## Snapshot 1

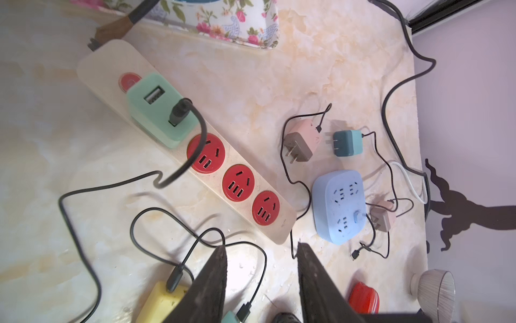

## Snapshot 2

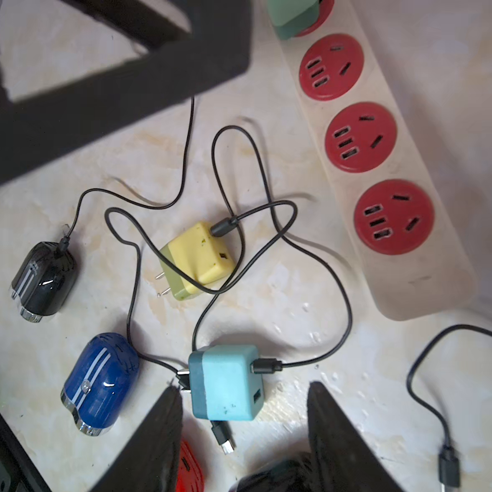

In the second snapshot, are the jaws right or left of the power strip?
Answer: Left
